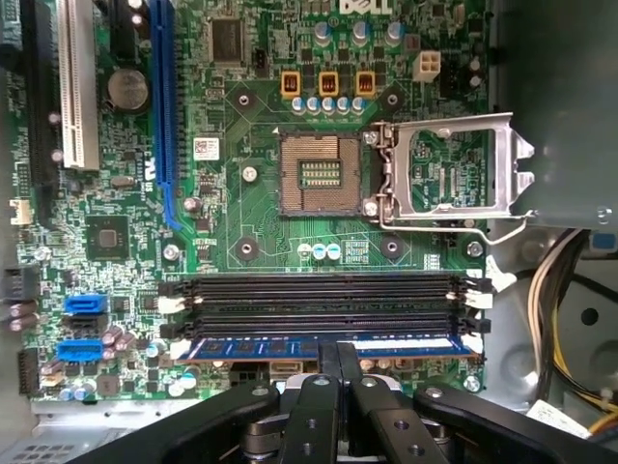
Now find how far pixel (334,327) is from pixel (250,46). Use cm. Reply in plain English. About 14.8 cm.
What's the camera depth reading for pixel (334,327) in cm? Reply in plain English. Roughly 19.5 cm.
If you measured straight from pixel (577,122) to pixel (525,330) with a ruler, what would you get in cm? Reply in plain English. It comes to 12.0 cm.
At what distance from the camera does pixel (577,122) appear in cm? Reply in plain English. Approximately 14.3 cm.
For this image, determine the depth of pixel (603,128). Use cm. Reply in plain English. Looks like 13.1 cm.
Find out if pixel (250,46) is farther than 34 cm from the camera No
